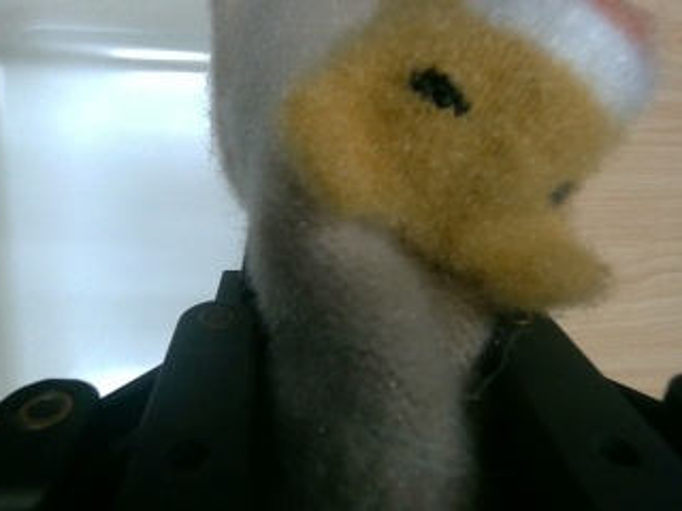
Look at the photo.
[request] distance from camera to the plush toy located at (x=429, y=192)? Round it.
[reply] 7 cm.
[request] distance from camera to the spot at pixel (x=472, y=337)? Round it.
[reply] 7 cm.
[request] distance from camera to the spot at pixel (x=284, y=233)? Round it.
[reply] 7 cm.
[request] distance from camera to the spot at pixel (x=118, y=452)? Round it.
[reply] 6 cm.
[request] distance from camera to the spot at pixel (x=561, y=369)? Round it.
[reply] 7 cm.
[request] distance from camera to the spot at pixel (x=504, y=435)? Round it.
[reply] 7 cm.
